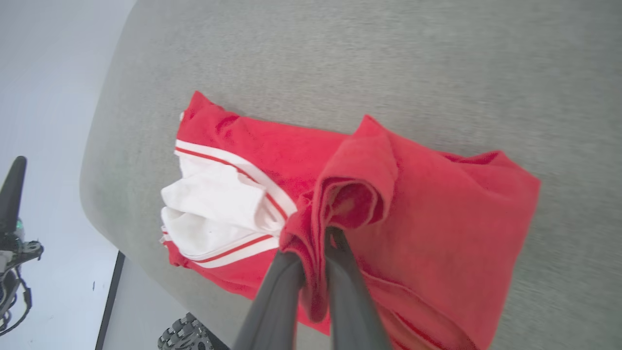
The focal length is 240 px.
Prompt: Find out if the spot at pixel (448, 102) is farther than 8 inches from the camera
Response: no

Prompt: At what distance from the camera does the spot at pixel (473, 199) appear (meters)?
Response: 0.120 meters

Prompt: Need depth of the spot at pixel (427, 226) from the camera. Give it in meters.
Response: 0.129 meters

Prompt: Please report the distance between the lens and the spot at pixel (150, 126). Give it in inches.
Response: 13.3 inches

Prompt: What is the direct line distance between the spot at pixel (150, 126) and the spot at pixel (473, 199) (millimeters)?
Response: 388 millimeters

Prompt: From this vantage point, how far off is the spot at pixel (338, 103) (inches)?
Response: 7.4 inches

